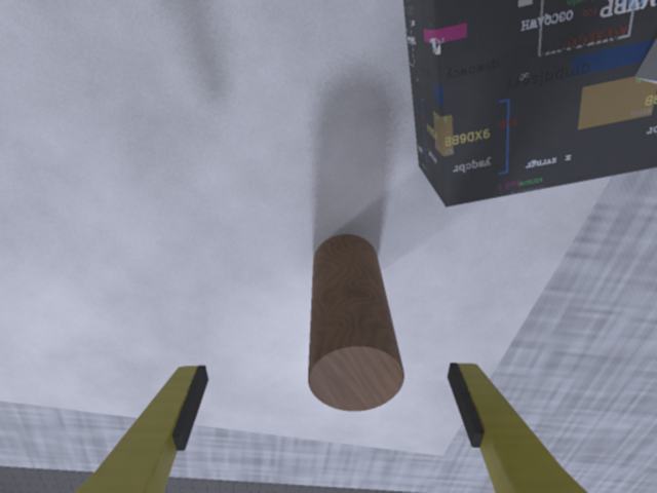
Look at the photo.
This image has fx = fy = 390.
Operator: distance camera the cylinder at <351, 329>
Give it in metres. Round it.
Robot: Depth: 0.12 meters.
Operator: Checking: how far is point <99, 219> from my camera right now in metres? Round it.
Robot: I'd say 0.17 meters.
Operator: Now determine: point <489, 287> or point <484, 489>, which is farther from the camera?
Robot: point <484, 489>
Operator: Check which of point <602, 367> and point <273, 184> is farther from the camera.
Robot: I'd go with point <602, 367>.
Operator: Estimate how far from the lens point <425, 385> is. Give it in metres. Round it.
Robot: 0.22 meters, roughly.
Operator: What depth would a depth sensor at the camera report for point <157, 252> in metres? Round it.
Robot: It's 0.18 meters away.
